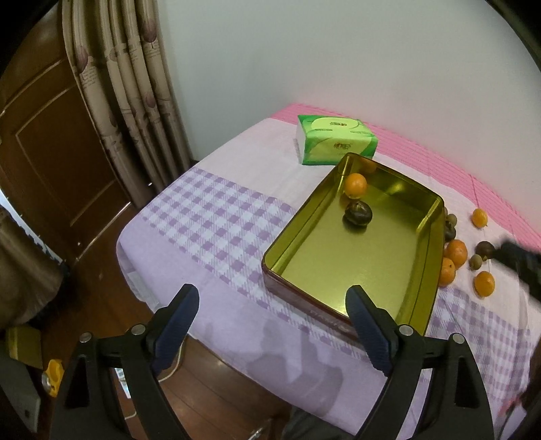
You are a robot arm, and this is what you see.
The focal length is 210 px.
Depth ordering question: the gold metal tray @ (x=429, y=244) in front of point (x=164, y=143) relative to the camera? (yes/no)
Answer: yes
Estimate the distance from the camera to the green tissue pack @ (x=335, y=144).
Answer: 31.9 cm
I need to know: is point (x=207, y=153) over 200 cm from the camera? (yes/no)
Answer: no
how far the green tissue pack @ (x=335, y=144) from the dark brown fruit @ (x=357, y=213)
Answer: 13.6 cm
